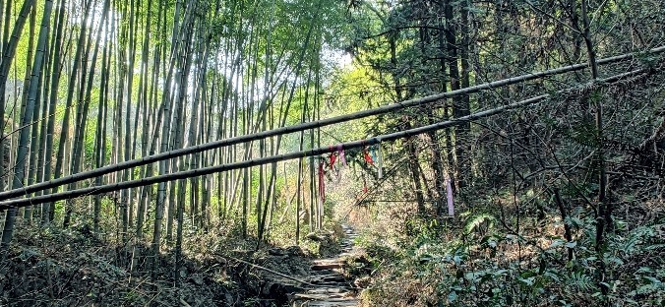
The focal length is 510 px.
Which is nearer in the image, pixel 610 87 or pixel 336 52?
pixel 610 87

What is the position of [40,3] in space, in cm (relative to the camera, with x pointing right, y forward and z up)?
(-372, 646, 191)

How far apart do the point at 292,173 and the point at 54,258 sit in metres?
15.3

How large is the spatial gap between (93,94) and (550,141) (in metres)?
11.4

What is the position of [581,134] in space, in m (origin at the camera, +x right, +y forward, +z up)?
(1.33, 2.76, 0.10)

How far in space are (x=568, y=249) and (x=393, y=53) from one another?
17.0ft

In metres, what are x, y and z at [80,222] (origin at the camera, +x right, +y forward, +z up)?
(-2.62, 5.24, -0.72)

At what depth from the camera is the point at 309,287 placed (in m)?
7.98

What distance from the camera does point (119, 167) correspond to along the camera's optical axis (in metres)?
2.84

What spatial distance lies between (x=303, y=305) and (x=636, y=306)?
182 inches

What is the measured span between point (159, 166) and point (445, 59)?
13.0 feet

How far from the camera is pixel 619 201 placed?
3164mm

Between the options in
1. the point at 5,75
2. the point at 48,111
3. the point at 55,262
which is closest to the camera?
the point at 5,75

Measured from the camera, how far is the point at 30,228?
4.30 meters

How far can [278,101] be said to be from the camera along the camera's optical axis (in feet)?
46.2

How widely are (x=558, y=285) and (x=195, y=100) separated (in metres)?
5.84

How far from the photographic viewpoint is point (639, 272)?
2583 mm

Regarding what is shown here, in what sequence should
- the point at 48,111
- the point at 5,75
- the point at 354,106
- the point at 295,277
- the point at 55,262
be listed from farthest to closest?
the point at 354,106 → the point at 295,277 → the point at 48,111 → the point at 55,262 → the point at 5,75

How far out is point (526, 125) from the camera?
3145 millimetres

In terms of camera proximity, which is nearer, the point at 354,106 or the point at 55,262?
the point at 55,262

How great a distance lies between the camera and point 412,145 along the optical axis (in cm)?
524

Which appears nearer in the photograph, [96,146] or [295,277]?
[96,146]

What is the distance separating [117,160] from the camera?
9.22m
